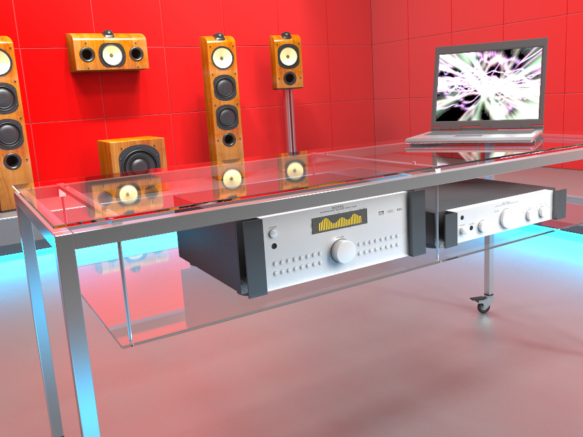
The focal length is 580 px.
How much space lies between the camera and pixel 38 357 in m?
2.04

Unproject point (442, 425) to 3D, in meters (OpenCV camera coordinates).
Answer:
(0.39, 0.53, 1.48)

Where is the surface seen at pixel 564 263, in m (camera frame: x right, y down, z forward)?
(1.28, 0.21, 2.69)

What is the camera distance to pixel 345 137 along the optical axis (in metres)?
5.35

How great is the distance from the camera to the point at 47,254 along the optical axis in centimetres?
344

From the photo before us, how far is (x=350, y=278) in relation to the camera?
3.85 ft

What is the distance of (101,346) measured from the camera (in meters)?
2.10

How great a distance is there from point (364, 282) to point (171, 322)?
0.39m

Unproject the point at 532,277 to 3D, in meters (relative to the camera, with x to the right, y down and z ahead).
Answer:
(1.06, 0.26, 2.53)

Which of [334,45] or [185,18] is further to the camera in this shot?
[334,45]

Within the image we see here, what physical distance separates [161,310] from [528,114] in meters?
1.24

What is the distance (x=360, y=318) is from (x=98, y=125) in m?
2.82

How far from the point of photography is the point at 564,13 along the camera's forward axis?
144 inches

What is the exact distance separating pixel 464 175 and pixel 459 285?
1.35m

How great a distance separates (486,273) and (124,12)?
3287 millimetres

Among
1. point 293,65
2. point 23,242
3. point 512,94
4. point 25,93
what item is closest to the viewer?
point 23,242

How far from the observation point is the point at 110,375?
1872 millimetres

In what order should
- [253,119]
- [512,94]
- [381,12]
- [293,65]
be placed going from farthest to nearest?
[381,12], [253,119], [293,65], [512,94]

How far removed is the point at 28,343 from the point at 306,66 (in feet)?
11.6

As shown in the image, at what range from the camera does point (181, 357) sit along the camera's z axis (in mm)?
1970

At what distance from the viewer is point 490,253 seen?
2.12 metres

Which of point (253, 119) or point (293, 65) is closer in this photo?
point (293, 65)

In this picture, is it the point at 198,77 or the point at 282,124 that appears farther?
the point at 282,124
